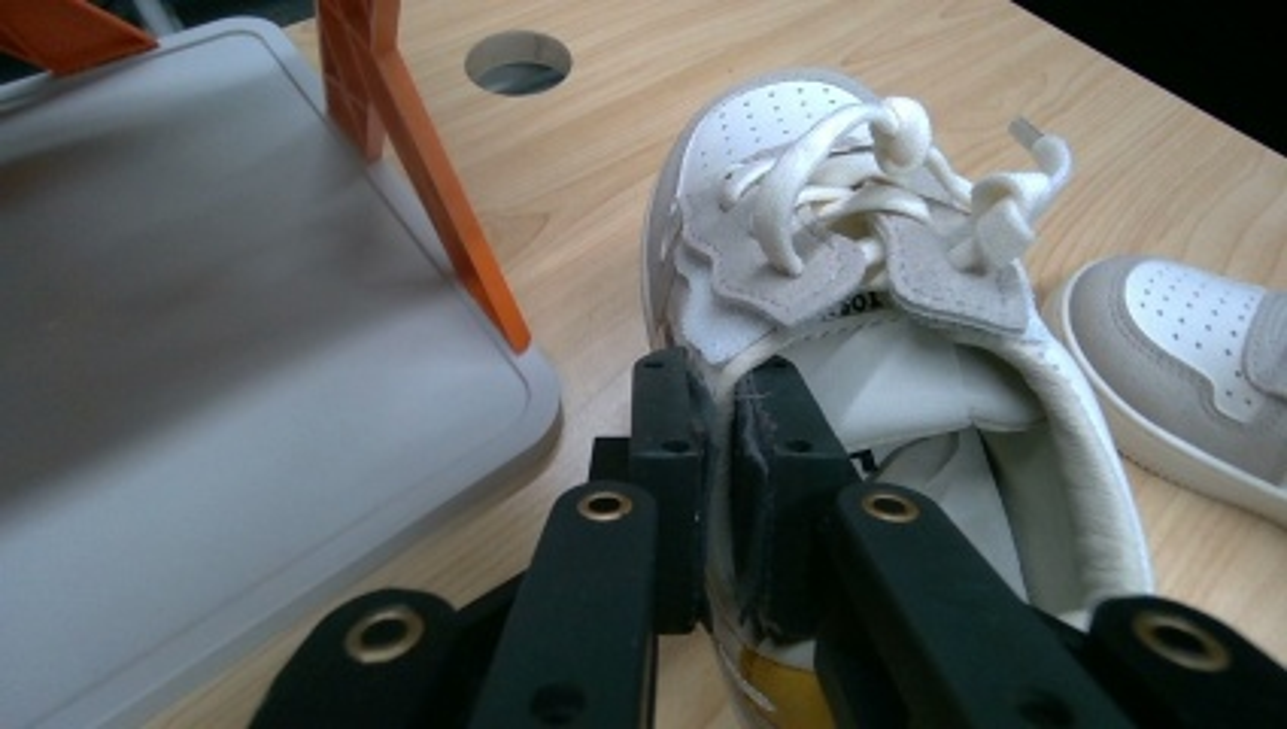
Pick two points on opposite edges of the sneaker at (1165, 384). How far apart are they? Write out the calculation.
Physical size ≈ 6.9 cm
Opposite edges: (1165, 262), (1165, 478)
Size in the image = 478 - 262 = 216 px
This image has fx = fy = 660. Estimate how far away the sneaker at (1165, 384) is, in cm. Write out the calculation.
Distance from the camera = focal length * physical size / size in the image = 660 * 6.9 / 216 = 21.1 cm
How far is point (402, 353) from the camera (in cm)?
21.0
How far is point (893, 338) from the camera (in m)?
0.096
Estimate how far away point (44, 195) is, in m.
0.237
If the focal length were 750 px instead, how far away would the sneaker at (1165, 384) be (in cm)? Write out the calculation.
Distance from the camera = focal length * physical size / size in the image = 750 * 6.9 / 216 = 24.0 cm
